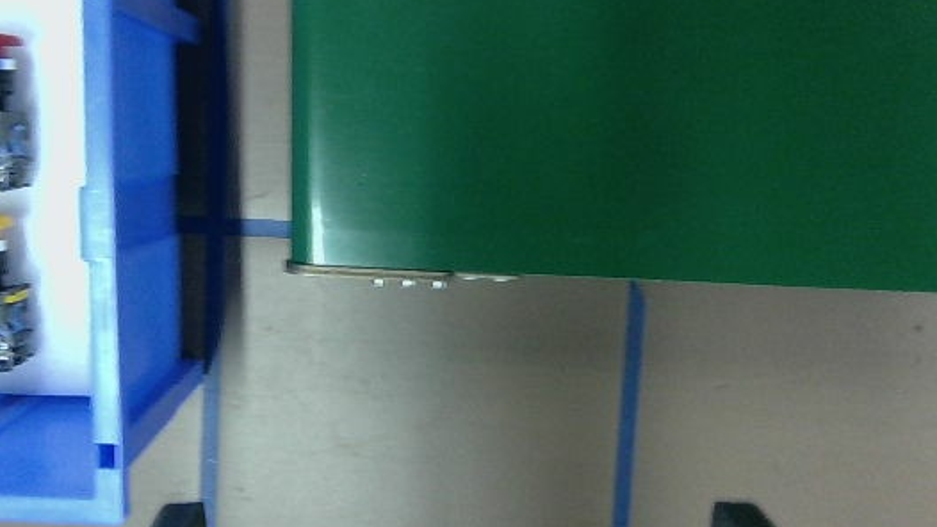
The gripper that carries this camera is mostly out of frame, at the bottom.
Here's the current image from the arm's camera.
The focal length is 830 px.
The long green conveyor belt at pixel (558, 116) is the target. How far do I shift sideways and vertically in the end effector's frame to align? Right: 6.0 cm, up: 8.1 cm
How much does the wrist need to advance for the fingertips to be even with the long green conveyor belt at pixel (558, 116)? ~24.5 cm
